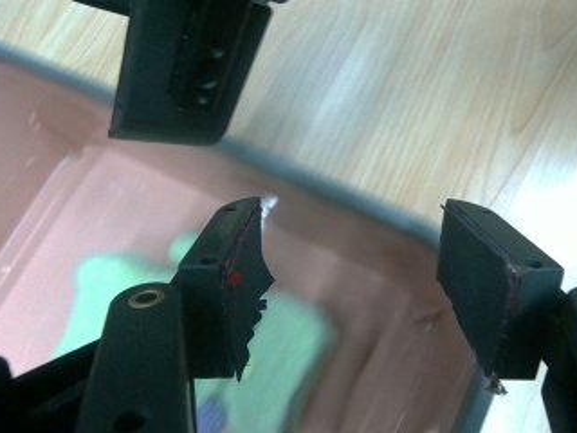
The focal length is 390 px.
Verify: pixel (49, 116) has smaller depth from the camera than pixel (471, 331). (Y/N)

N.

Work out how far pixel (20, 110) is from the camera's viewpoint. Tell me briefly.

22 cm.

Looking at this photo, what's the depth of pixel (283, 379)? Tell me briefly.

Close to 20 cm.

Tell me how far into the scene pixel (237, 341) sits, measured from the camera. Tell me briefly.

8 cm.

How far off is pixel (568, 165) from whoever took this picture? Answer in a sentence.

Pixel (568, 165) sits about 20 cm away.

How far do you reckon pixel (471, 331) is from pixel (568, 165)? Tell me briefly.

Around 16 cm.

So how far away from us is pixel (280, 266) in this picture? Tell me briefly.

About 21 cm.

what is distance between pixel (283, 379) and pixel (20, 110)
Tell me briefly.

Roughly 20 cm.

